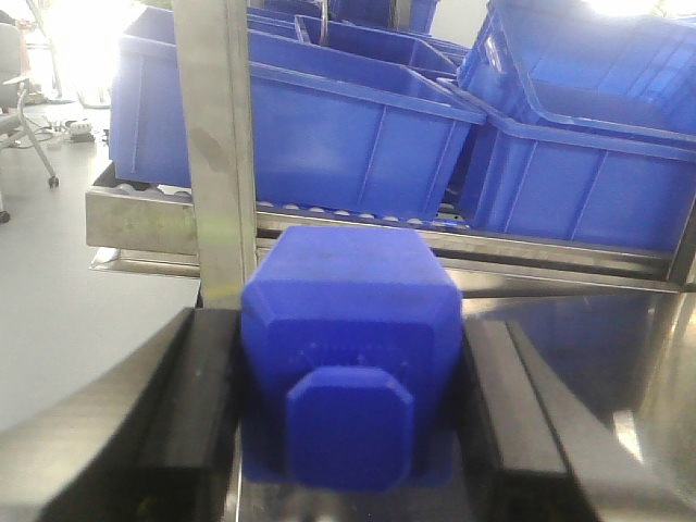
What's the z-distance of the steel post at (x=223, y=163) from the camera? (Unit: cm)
55.7
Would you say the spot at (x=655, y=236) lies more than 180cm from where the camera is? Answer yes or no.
No.
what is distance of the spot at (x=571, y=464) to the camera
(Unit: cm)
7.3
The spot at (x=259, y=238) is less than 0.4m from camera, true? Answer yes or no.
No.
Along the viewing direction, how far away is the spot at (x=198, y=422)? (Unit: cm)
8.3
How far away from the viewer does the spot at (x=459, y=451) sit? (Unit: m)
0.101
